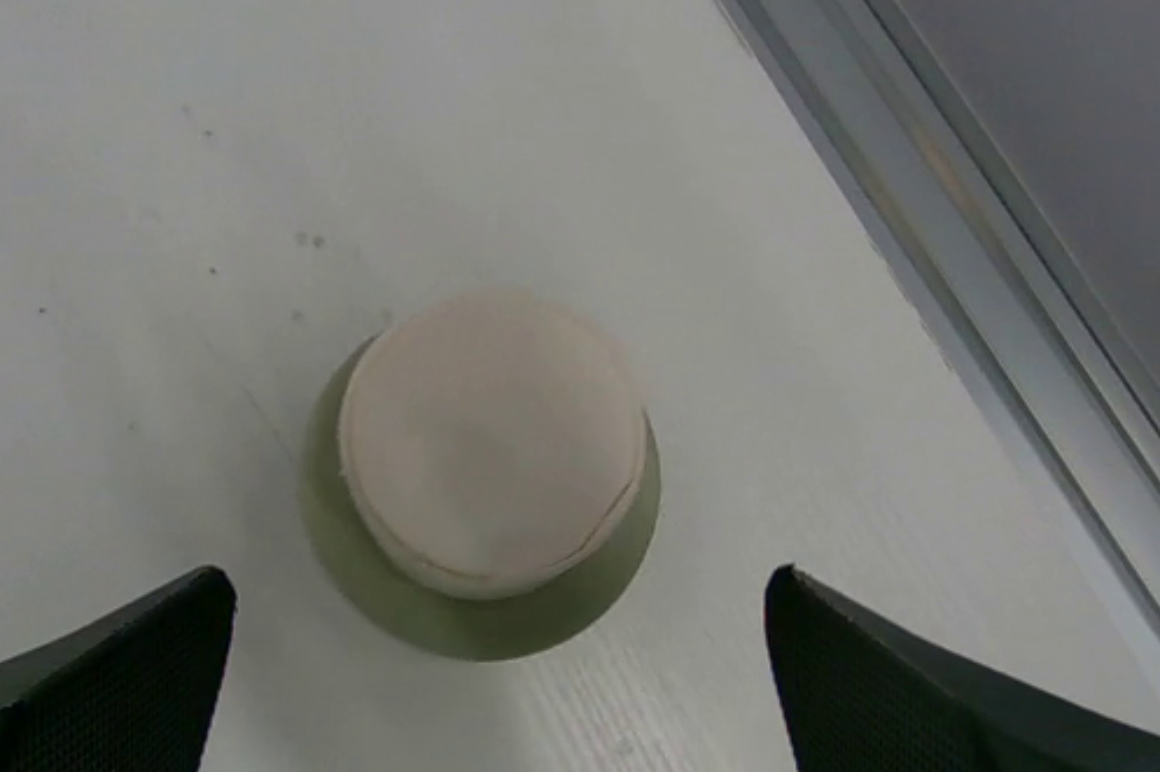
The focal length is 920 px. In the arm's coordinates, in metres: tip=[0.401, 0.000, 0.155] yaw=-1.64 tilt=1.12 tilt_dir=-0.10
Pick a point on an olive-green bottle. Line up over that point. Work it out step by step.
Olive-green bottle: pixel (493, 476)
Where the gripper would land: (500, 587)
Error right in the image ≈ -0.002 m
Error up in the image ≈ 0.014 m
Image right, in the arm's axes = (cos(yaw), sin(yaw)) = (cos(-1.64), sin(-1.64)) = (-0.069, -0.998)
Image up, in the arm's axes = (-sin(yaw), cos(yaw)) = (0.998, -0.069)
Move = error right × image right + error up × image up = -0.002 × (-0.069, -0.998) + 0.014 × (0.998, -0.069) = (0.014, 0.001) m
Target = tip + move = (0.401, 0.000) + (0.014, 0.001) = (0.415, 0.001) m
Distance to move = √(0.014² + 0.001²) = 0.014 m
Lined up before moving (within 0.02 m)? 0.014 < 0.02, so yes
